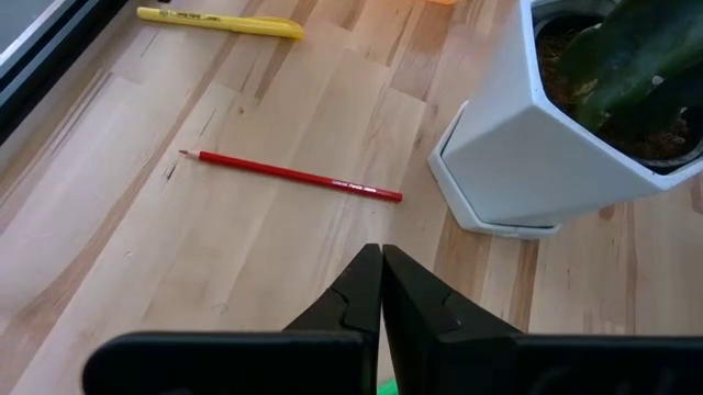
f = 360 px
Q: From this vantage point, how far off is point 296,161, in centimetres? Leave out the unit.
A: 28.4
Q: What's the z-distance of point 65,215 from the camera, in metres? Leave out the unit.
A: 0.234
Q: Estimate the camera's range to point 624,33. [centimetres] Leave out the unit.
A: 17.5
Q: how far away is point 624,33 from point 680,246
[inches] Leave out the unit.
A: 10.8
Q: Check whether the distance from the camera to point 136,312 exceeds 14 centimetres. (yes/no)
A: Yes.
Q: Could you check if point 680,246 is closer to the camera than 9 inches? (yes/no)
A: No.
